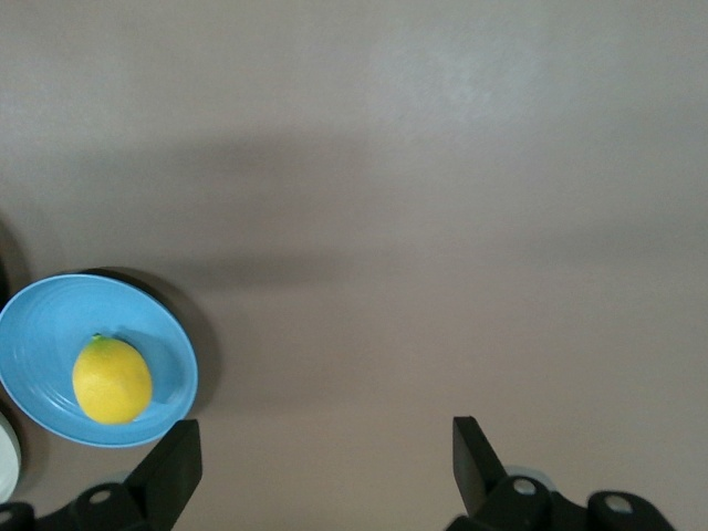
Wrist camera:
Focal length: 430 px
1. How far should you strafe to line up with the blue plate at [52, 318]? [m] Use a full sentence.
The side offset from the fingertips to the blue plate at [52, 318] works out to 0.290m to the left.
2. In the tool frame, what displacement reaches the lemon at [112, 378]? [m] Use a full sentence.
In the gripper frame, the offset from the fingertips to the lemon at [112, 378] is 0.214m to the left, 0.070m down and 0.226m forward.
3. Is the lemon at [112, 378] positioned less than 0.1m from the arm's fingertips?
No.
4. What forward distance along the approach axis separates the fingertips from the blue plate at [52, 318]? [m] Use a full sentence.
Counting only the direction the gripper points, the blue plate at [52, 318] is ahead of the jaw tips by 0.261m.
